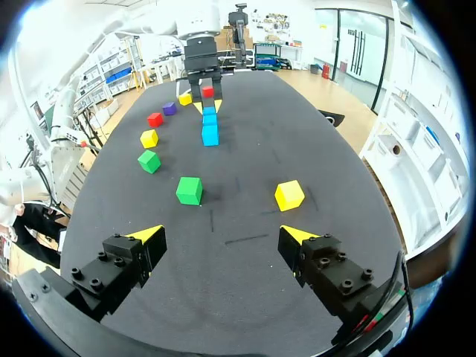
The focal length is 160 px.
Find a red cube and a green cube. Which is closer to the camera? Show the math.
Red cube: at (156, 119), depth ≈ 37.7 cm
Green cube: at (189, 190), depth ≈ 21.5 cm
Depths: 21.5 < 37.7
Answer: green cube
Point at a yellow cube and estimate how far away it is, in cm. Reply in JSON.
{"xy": [288, 195], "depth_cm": 19.9}
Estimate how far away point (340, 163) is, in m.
0.27
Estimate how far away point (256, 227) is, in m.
0.20
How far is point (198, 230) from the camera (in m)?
0.21
